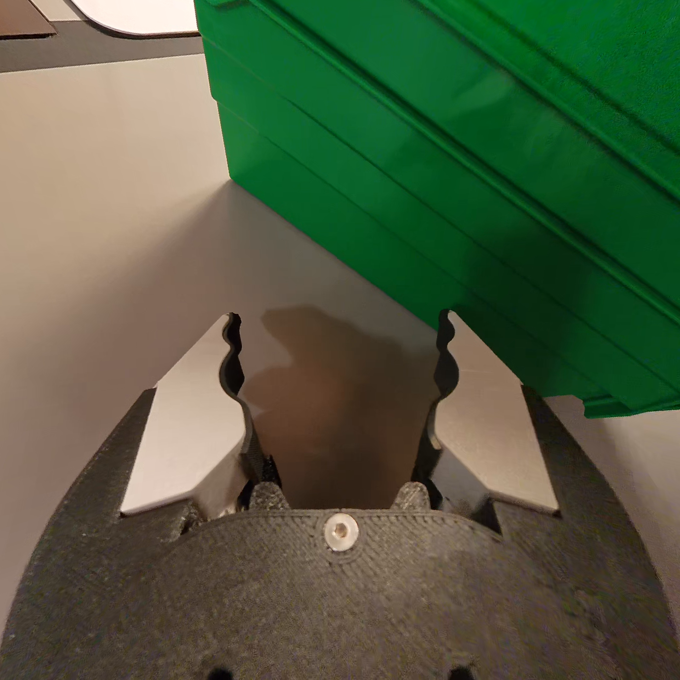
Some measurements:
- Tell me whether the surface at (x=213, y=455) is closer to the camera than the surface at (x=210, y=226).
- Yes.
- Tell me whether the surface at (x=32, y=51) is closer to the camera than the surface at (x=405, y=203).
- No.
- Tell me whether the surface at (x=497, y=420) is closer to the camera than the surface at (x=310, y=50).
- Yes.
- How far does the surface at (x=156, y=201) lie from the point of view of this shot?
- 17.7 cm.
